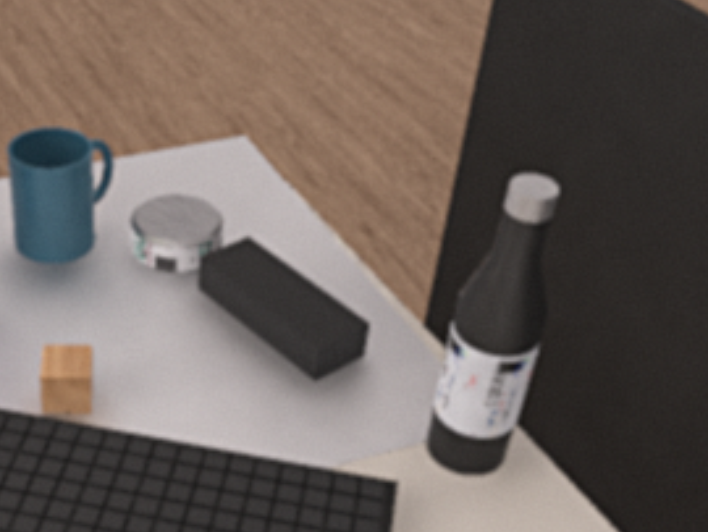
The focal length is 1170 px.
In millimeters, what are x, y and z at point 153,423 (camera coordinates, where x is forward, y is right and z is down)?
(887, -153, 121)

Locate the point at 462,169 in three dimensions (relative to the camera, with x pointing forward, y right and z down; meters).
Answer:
(1.324, 0.115, -0.103)

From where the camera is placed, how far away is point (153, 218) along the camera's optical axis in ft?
3.461

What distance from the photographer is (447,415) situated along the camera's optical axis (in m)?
0.865

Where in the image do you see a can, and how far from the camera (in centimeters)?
(174,231), 104.1 centimeters

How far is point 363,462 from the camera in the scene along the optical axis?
34.75 inches

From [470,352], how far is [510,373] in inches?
1.22

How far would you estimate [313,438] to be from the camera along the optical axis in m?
0.896

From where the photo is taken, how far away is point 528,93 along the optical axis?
3.954ft

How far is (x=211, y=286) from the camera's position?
101.8 centimetres

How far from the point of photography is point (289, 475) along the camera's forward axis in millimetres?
836

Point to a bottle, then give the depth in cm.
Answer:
[494,339], 81.2 cm

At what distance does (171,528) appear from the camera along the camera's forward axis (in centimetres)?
78.0
